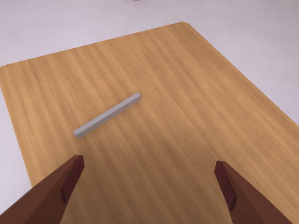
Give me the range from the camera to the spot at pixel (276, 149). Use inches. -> 6.5 in
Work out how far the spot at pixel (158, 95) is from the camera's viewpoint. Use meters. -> 0.179 m
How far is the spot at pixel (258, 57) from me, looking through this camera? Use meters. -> 0.240 m
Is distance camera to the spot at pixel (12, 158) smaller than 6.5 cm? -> Nope
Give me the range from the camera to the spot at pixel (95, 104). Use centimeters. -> 16.4 cm
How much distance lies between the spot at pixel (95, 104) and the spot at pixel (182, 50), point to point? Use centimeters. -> 12.2 cm
